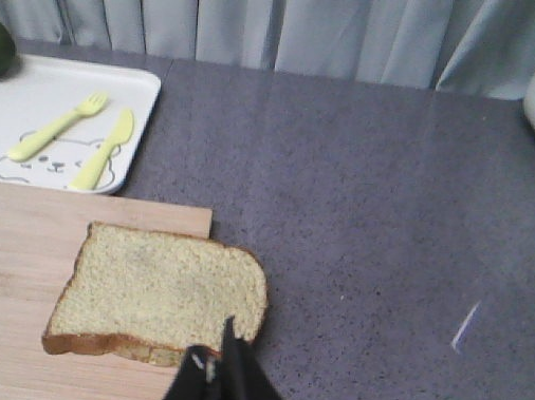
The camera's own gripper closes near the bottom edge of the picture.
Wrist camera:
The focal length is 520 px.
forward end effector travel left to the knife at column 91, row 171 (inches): 16
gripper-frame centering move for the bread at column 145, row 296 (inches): left: 2 and down: 4
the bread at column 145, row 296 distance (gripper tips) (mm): 250
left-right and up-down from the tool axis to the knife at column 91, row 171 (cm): left: 12 and down: 4
